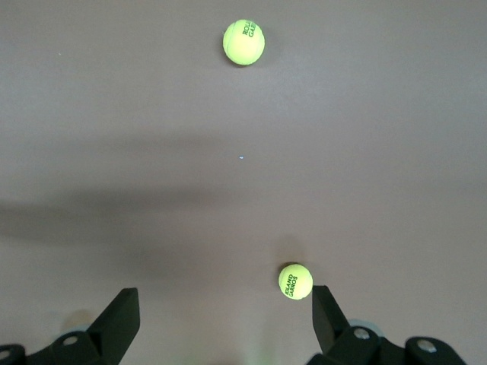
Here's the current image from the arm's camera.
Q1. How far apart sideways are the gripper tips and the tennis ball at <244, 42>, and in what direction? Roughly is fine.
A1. right by 13 millimetres

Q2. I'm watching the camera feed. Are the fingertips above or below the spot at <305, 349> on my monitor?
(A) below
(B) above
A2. B

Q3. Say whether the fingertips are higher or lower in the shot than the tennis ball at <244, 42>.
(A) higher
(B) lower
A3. B

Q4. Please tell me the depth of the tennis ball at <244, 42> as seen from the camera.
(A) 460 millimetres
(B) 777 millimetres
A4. A

